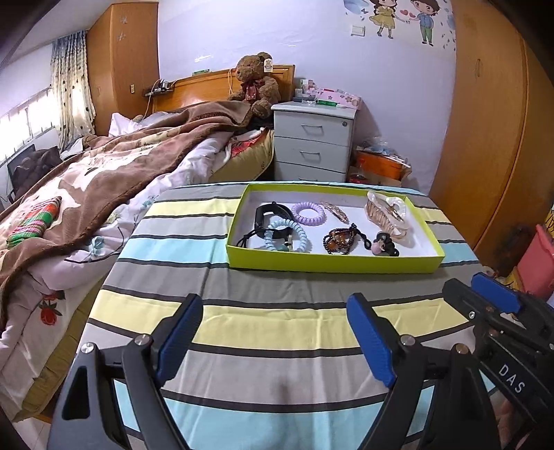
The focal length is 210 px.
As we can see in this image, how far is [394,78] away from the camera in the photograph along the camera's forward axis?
2.889 feet

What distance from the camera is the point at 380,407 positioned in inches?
4.83

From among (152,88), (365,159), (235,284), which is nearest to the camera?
(235,284)

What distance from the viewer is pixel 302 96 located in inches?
39.26

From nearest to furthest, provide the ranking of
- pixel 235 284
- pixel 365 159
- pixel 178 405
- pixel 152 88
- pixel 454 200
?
pixel 178 405 < pixel 235 284 < pixel 454 200 < pixel 365 159 < pixel 152 88

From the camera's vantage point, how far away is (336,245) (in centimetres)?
26.3

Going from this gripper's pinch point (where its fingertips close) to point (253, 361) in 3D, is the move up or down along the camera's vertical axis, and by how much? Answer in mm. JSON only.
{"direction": "down", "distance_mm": 73}

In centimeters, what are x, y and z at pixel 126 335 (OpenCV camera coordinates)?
(-15.7, 10.3, 16.9)

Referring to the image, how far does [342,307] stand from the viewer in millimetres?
205

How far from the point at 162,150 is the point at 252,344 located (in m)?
0.900

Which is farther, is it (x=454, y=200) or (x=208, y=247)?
(x=454, y=200)

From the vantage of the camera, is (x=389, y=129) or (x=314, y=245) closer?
(x=314, y=245)

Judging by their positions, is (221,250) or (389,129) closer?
(221,250)

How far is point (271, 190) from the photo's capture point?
34.0cm

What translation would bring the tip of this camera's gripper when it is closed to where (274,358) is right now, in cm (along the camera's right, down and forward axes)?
(0.1, 7.1, 3.7)

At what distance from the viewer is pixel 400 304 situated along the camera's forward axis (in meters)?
0.202

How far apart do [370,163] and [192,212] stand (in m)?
1.100

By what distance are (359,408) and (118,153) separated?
52.30 inches

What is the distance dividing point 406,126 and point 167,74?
2132 millimetres

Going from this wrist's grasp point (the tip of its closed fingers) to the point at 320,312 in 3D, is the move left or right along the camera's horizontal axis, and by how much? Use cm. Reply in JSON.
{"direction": "right", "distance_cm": 4.7}

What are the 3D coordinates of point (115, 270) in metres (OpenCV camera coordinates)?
(-0.221, 0.045, 0.234)

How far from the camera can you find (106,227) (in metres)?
0.404

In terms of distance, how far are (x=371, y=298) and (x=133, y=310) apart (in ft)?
0.874

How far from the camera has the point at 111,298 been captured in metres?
0.201

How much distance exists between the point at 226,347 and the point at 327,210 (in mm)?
250

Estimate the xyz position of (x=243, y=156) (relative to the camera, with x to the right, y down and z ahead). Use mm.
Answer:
(-137, -364, 899)

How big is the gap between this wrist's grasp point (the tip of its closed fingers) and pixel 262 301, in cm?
8.8
